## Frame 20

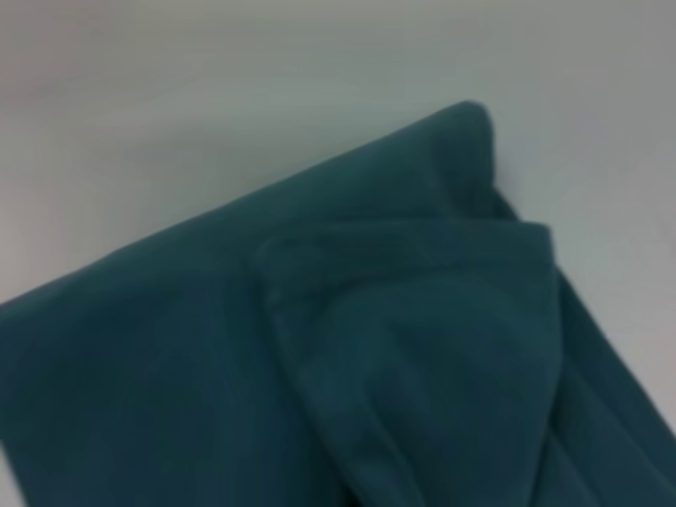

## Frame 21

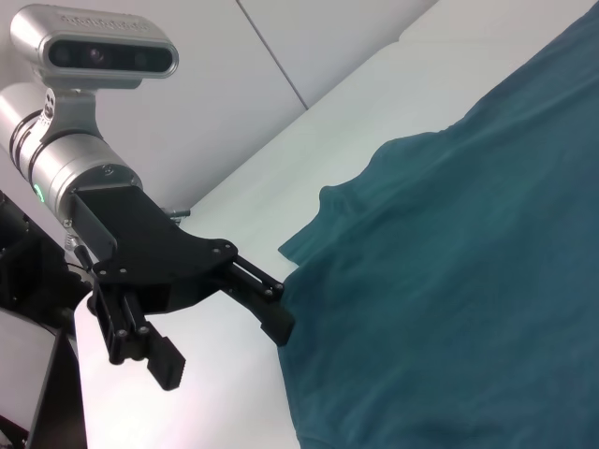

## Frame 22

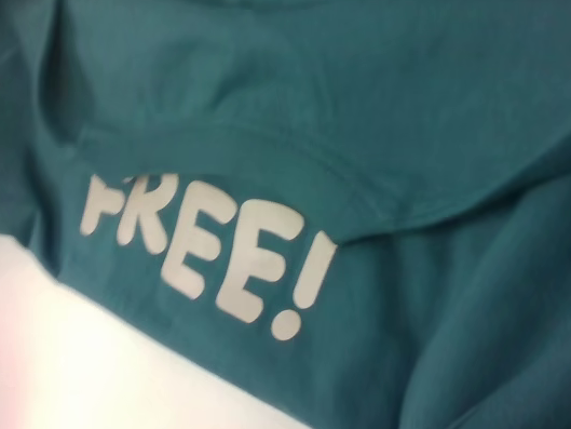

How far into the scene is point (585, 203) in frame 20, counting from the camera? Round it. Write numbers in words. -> Fourteen inches
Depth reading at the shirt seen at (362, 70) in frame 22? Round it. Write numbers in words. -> Eleven inches
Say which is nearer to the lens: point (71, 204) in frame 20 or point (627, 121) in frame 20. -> Point (71, 204) in frame 20
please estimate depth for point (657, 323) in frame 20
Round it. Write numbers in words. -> Thirteen inches
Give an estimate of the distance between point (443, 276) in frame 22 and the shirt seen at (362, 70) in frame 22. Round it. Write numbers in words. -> Four inches
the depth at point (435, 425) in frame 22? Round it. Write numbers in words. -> Nine inches
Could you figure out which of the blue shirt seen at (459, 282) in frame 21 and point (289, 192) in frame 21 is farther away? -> Point (289, 192) in frame 21
